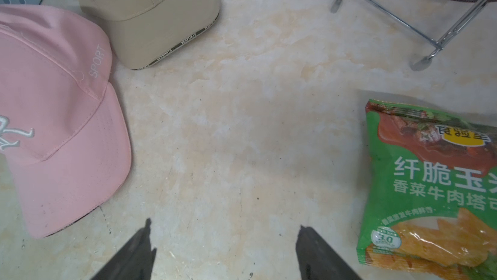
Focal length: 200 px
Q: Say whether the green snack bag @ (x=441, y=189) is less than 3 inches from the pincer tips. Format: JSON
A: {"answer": false}
